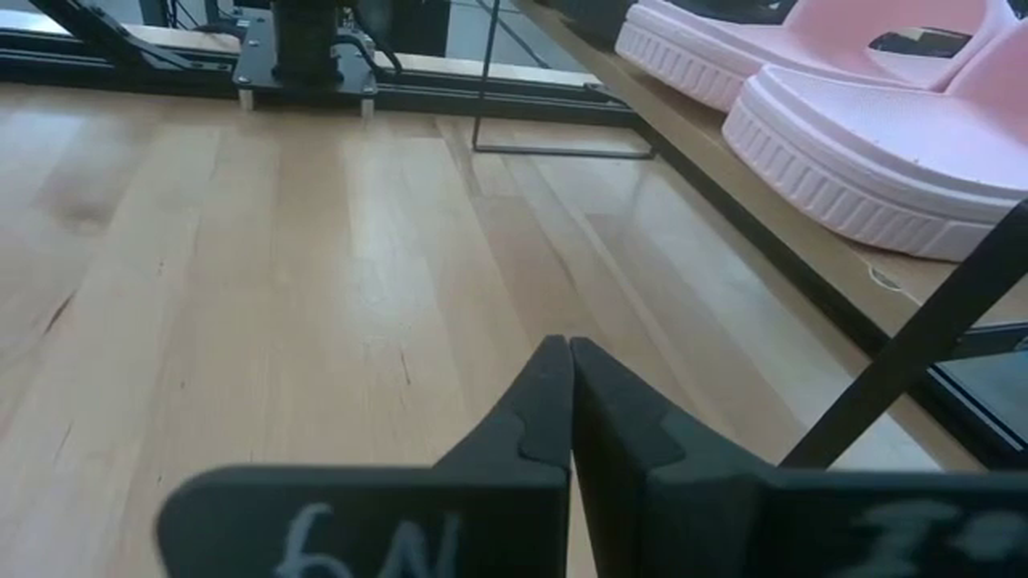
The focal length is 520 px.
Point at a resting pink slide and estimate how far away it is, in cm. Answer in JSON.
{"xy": [701, 53], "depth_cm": 20.3}
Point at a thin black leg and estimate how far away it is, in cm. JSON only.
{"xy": [993, 267], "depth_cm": 12.0}
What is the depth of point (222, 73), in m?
0.47
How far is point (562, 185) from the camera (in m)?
0.48
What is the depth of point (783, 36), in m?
0.27
